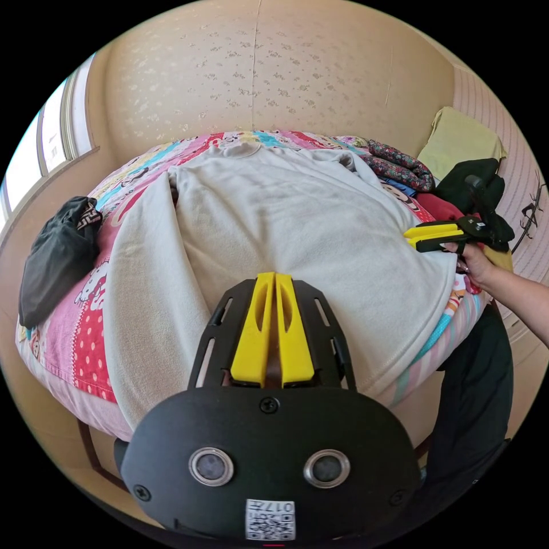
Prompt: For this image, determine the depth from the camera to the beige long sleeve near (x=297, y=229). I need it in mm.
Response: I'd say 200 millimeters.

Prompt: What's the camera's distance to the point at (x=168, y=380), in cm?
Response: Estimated at 9.4 centimeters.

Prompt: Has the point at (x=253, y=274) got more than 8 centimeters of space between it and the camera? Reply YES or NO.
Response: YES

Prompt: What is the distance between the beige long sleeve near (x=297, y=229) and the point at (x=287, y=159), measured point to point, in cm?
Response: Approximately 36.5 centimeters.

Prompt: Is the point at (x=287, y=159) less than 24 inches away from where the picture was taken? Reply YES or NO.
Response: YES

